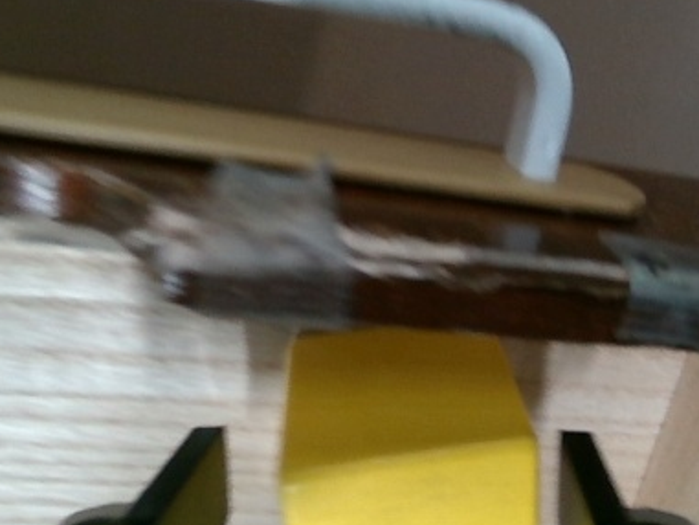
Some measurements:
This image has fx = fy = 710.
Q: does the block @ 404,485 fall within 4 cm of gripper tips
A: Yes.
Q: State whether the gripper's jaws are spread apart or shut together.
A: Spread apart
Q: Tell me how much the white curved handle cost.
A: Can't tell from the photo
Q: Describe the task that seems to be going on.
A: The gripper seems to be lining up to grasp a yellow block.
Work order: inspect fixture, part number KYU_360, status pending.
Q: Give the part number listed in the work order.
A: The part number is KYU_360.
